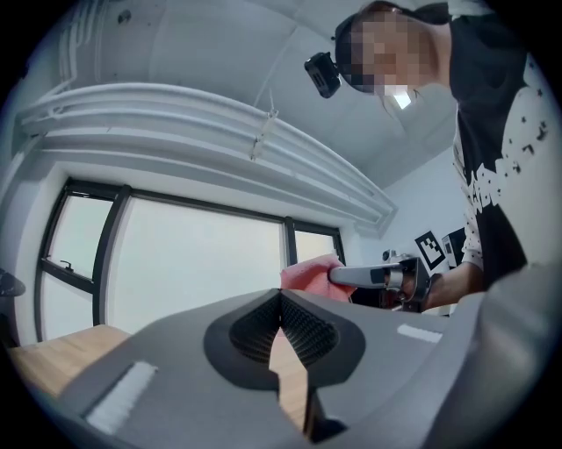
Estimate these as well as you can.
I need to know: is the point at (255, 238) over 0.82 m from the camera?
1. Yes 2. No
1
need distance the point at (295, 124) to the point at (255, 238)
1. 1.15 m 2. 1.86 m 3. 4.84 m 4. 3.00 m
2
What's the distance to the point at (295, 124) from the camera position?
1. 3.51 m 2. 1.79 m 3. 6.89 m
2
